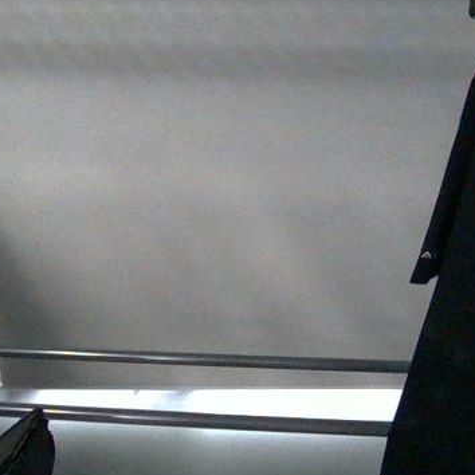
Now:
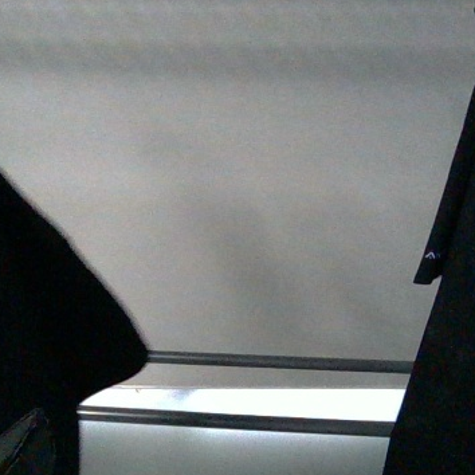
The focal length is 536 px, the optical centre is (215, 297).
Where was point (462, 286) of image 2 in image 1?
[458, 286]
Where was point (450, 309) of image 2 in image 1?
[446, 308]
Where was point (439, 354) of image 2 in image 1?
[435, 354]
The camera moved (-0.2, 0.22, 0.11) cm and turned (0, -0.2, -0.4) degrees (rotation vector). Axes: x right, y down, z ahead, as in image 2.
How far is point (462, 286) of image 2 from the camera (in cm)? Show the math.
Match in image 1: (458, 286)
Lens distortion: small
With the camera's turn undone = (458, 286) rotated by (0, 0.2, 0.4) degrees = (460, 288)
Disparity in x = 460 - 462 = -2 px, too small to triangulate
Depth ~ 68.2 cm
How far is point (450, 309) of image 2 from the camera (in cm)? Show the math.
Match in image 1: (446, 308)
Lens distortion: small
With the camera's turn undone = (446, 308) rotated by (0, 0.2, 0.4) degrees = (448, 310)
Disparity in x = 448 - 450 = -2 px, too small to triangulate
Depth ~ 70.6 cm
